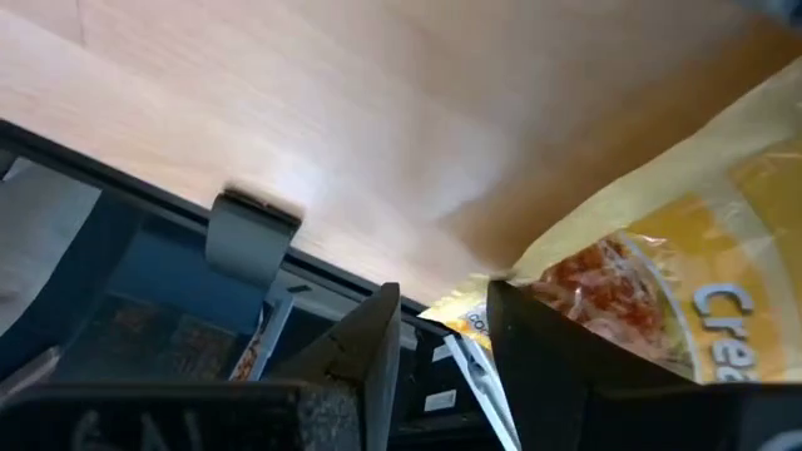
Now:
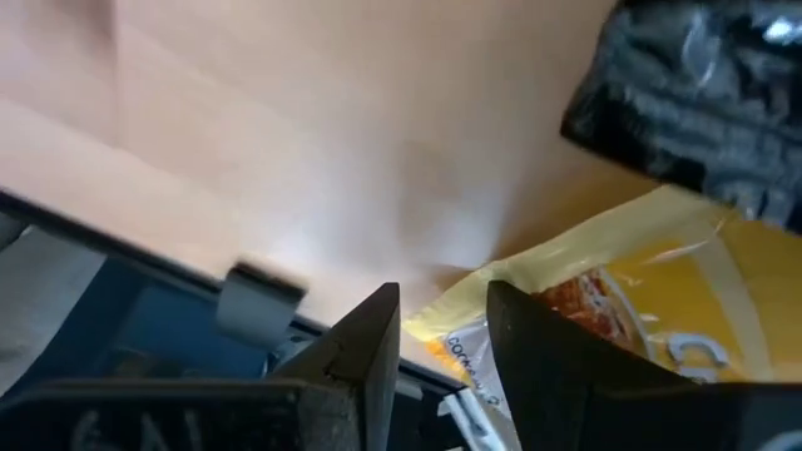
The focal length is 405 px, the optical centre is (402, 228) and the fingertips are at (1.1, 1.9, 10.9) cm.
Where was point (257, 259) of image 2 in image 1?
[248, 185]
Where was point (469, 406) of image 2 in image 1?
[469, 347]
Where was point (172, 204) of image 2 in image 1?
[153, 120]
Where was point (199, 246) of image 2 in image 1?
[186, 170]
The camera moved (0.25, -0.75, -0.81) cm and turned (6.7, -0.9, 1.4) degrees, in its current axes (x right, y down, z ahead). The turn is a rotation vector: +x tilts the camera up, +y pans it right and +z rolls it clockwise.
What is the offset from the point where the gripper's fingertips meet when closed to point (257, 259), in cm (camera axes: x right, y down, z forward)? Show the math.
Same point in image 1: (248, 185)
Lens distortion: small
Corrected for the turn = (248, 185) rotated by (-6.7, 0.9, -1.4) degrees = (256, 236)
Shift in y = 236 − 259 = -23 px
Pixels from centre = 236 − 228 = 8 px
Depth = (focal length × move down − pixels from centre × move ahead) / shift = (405 × (-0.75) − 8 × (-0.81)) / (-23) = (-303.75 − (-6.48)) / (-23) = -297.27 / (-23) = 12.9 cm
Right of the camera = (x − centre x) × depth / focal length = (257 − 402) × 12.9 / 405 = -4.6 cm
Down from the camera = (y − centre y) × depth / focal length = (259 − 228) × 12.9 / 405 = 1.0 cm
From the fingertips = (right, down, depth) − fingertips = (-4.6, 1.0, 12.9) − (1.1, 1.9, 10.9) = (-5.7, -0.9, 2.0) cm
If I closed now, would that point be between the fingertips? no
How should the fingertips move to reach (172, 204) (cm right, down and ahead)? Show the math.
Same point in image 1: (153, 120)
Lens distortion: small
Corrected for the turn = (153, 120) rotated by (-6.7, 0.9, -1.4) degrees = (165, 176)
Shift in y = 176 − 204 = -28 px
Pixels from centre = 176 − 228 = -52 px
Depth = (focal length × move down − pixels from centre × move ahead) / shift = (405 × (-0.75) − (-52) × (-0.81)) / (-28) = (-303.75 − 42.12) / (-28) = -345.87 / (-28) = 12.4 cm
Right of the camera = (x − centre x) × depth / focal length = (172 − 402) × 12.4 / 405 = -7.0 cm
Down from the camera = (y − centre y) × depth / focal length = (204 − 228) × 12.4 / 405 = -0.7 cm
From the fingertips = (right, down, depth) − fingertips = (-7.0, -0.7, 12.4) − (1.1, 1.9, 10.9) = (-8.1, -2.6, 1.5) cm
If I closed now, would that point be between the fingertips? no
